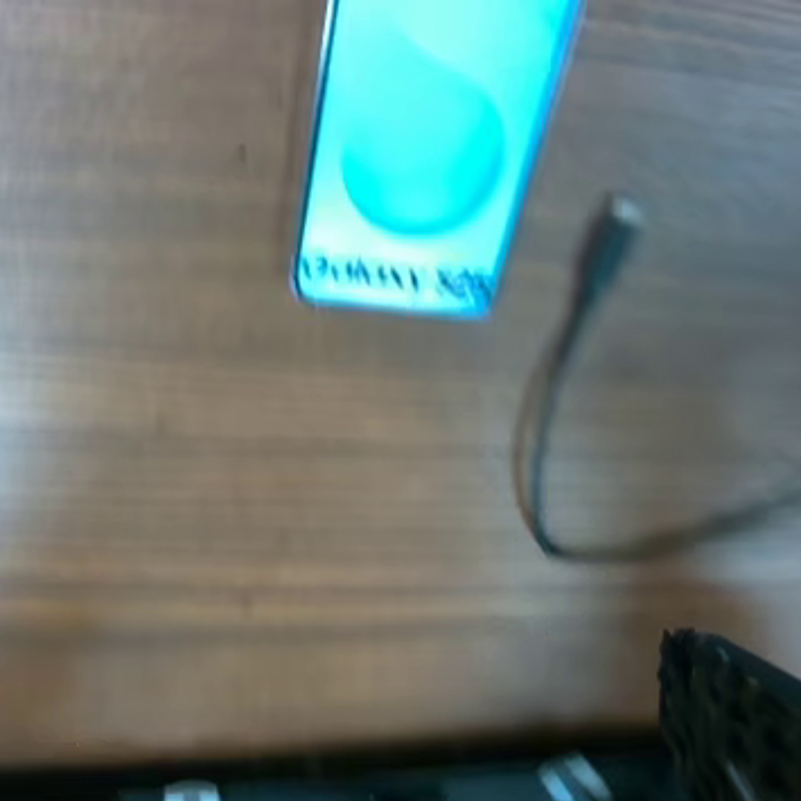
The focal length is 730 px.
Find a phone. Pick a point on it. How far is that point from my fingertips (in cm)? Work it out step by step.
Where the fingertips would meet: at (328, 667), depth ≈ 9.5 cm
Phone: at (441, 68), depth ≈ 21.0 cm
Forward = object depth - fingertip depth = 21.0 - 9.5 = 11.5 cm
Right of the fingertips ≈ 3.1 cm
Down from the fingertips ≈ -13.2 cm
Total distance = √(forward² + right² + down²) = √(11.5² + 3.1² + (-13.2)²) = 17.8 cm
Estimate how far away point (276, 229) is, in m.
0.235
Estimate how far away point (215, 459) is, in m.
0.278
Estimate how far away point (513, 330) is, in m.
0.265
